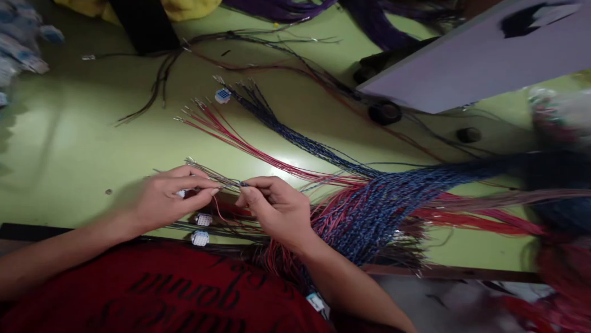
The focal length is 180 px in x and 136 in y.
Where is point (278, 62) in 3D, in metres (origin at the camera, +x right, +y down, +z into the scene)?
(-0.035, -0.273, 0.376)

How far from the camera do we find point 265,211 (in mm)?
200

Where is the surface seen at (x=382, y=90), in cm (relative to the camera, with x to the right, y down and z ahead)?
(17.1, -21.5, 49.2)

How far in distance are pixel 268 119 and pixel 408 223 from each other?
403 millimetres

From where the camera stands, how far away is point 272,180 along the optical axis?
208 mm

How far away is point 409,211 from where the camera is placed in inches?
18.26

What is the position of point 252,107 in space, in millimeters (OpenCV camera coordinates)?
(-75, -142, 323)

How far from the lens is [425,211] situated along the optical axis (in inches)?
20.23

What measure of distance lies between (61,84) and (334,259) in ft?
1.658

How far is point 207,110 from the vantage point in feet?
0.921

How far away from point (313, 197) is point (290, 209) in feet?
0.535

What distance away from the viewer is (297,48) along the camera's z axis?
46.1 centimetres

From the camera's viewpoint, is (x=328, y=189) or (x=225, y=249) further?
(x=328, y=189)

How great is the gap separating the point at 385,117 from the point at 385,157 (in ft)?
0.444

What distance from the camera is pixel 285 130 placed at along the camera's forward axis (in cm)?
35.3

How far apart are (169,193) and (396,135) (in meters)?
0.542

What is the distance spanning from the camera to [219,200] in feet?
0.813

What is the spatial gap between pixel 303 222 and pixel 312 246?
4.3 cm

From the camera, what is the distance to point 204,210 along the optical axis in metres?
0.248

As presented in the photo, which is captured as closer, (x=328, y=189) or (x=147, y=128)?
(x=147, y=128)
